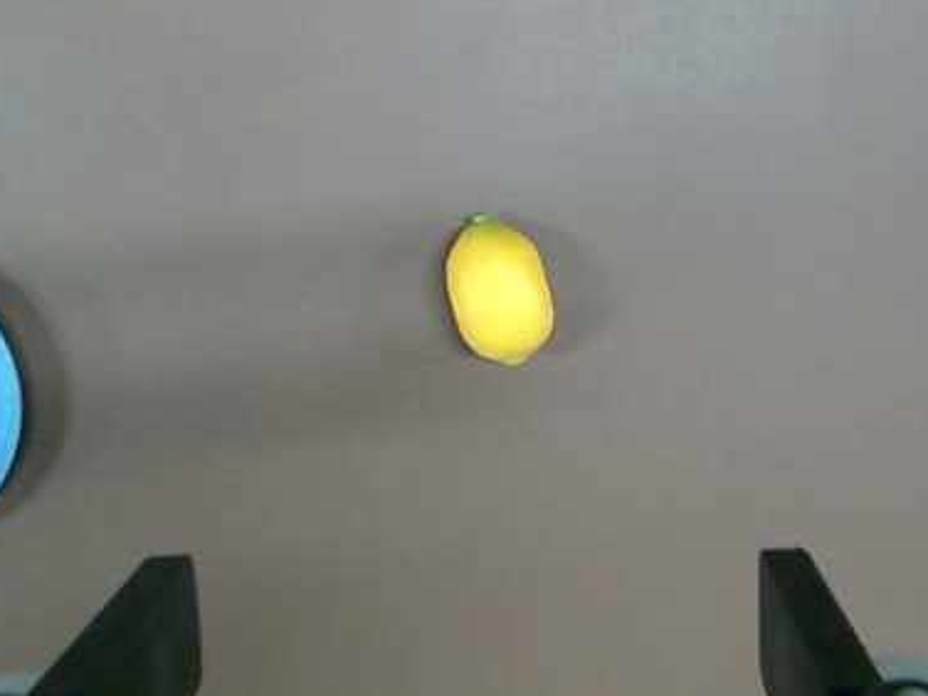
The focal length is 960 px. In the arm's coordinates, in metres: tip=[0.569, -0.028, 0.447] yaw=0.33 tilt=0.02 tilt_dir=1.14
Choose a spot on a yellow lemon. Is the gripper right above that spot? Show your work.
Yellow lemon: at (497, 285)
Going straight down, the gripper lands at: (508, 251)
Error right in the picture: about -0.006 m
Error up in the picture: about -0.018 m
Picture right, in the arm's axes = (cos(yaw), sin(yaw)) = (cos(0.33), sin(0.33)) = (0.946, 0.324)
Picture up, in the arm's axes = (-sin(yaw), cos(yaw)) = (-0.324, 0.946)
Move = error right * picture right + error up * picture up = -0.006 * (0.946, 0.324) + (-0.018) * (-0.324, 0.946) = (0.000, -0.019) m
Target = tip + move = (0.569, -0.028) + (0.000, -0.019) = (0.569, -0.047) m
Length of the move = sqrt(0.000^2 + (-0.019)^2) = 0.019 m
Lined up (within 0.02 m)? 0.019 < 0.02, so yes
